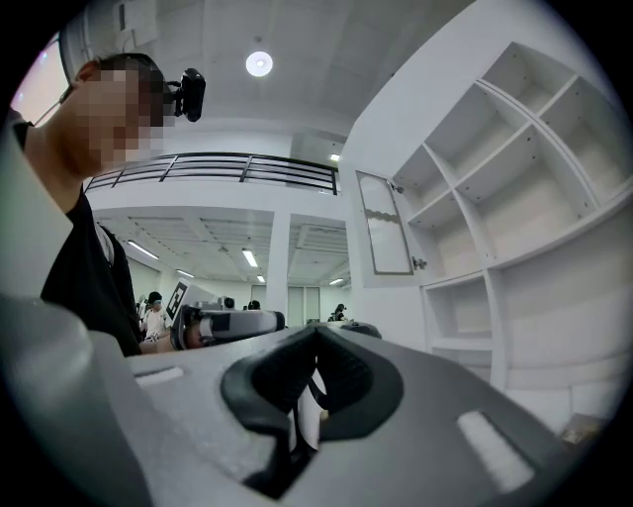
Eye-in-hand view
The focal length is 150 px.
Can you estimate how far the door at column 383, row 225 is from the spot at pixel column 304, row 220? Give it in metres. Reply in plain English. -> Approximately 1.58 m.
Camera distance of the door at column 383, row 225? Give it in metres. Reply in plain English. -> Looks like 0.63 m.
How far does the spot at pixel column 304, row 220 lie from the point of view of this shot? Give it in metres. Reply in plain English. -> 2.10 m or so.
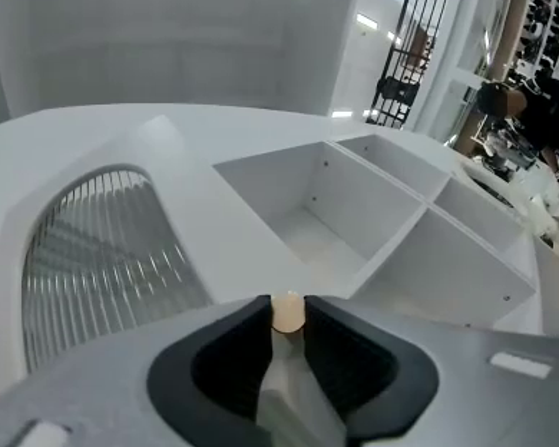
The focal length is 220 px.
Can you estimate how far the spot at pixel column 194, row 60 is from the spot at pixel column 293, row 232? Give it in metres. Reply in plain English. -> Approximately 4.46 m.
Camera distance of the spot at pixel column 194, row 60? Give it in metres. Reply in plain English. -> Looks like 3.33 m.
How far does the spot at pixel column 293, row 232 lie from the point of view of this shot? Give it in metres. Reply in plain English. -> 0.65 m or so.
